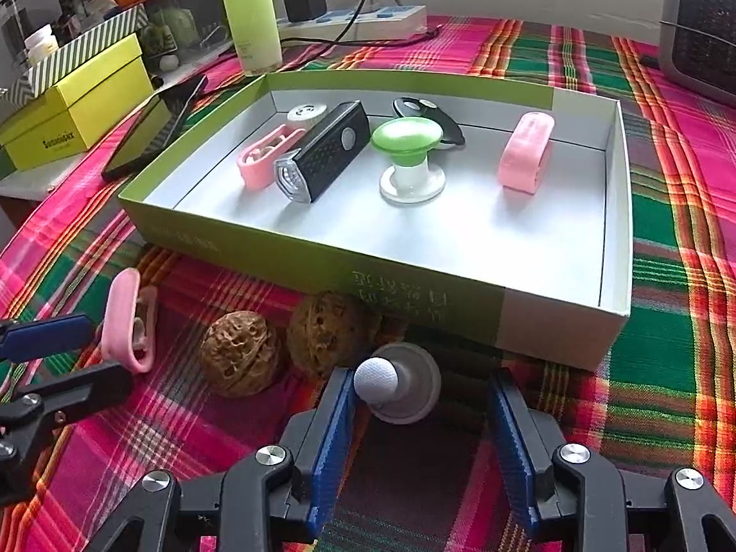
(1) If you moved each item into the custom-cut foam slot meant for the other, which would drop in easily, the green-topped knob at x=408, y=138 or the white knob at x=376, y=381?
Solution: The white knob
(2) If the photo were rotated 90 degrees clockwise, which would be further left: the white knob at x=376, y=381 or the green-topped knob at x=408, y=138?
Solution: The white knob
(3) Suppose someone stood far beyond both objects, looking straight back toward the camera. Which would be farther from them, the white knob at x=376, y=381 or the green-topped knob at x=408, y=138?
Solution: The white knob
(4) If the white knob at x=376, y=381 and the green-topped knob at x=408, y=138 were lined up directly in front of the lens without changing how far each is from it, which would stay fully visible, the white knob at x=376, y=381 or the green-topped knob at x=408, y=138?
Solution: The white knob
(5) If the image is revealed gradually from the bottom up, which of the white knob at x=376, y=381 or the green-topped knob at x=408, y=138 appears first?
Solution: The white knob
